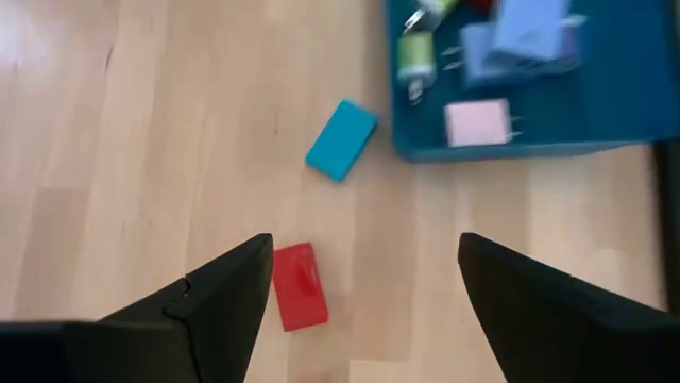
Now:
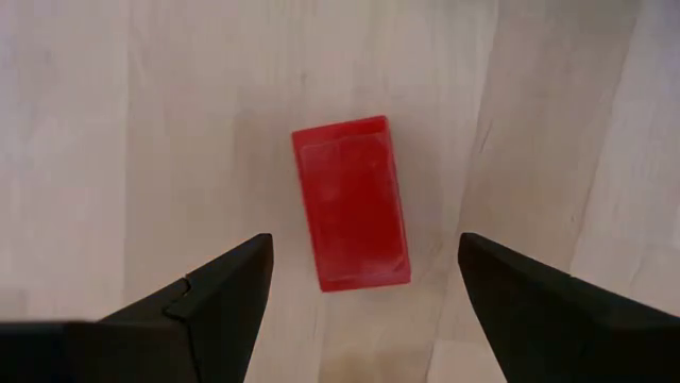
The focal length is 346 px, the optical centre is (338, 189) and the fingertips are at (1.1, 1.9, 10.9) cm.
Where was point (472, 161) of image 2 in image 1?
[354, 261]
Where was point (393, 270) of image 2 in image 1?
[319, 314]
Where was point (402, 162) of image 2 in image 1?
[320, 263]
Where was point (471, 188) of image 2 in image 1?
[355, 275]
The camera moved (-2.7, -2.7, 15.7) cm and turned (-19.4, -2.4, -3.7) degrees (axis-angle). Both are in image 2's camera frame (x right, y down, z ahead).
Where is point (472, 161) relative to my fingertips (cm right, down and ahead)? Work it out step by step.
Same point in image 1: (354, 261)
Lens distortion: small
Without the rotation = (354, 261) rotated by (19.4, 2.4, 3.7) degrees = (368, 144)
Parallax in x = 368 - 472 = -104 px
Pixels from centre = 368 - 338 = 30 px
Depth = (focal length · move right - pixels from centre · move ahead) / parallax = (346 · (-2.7) - 30 · 15.7) / (-104) = (-934.2 - 471) / (-104) = -1405.2 / (-104) = 13.5 cm
Right of the camera = (x - centre x) · depth / focal length = (472 - 338) · 13.5 / 346 = 5.2 cm
Down from the camera = (y - centre y) · depth / focal length = (161 - 189) · 13.5 / 346 = -1.1 cm
From the fingertips = (right, down, depth) - fingertips = (5.2, -1.1, 13.5) - (1.1, 1.9, 10.9) = (4.1, -3.0, 2.6) cm
If I closed now, would that point be between the fingertips? no
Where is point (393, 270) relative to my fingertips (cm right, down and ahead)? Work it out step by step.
Same point in image 1: (319, 314)
Lens distortion: small
Without the rotation = (319, 314) rotated by (19.4, 2.4, 3.7) degrees = (330, 191)
Parallax in y = 191 - 270 = -79 px
Pixels from centre = 191 - 189 = 2 px
Depth = (focal length · move down - pixels from centre · move ahead) / parallax = (346 · (-2.7) - 2 · 15.7) / (-79) = (-934.2 - 31.4) / (-79) = -965.6 / (-79) = 12.2 cm
Right of the camera = (x - centre x) · depth / focal length = (393 - 338) · 12.2 / 346 = 1.9 cm
Down from the camera = (y - centre y) · depth / focal length = (270 - 189) · 12.2 / 346 = 2.9 cm
From the fingertips = (right, down, depth) - fingertips = (1.9, 2.9, 12.2) - (1.1, 1.9, 10.9) = (0.8, 1.0, 1.3) cm
If I closed now, would that point be between the fingertips? maybe
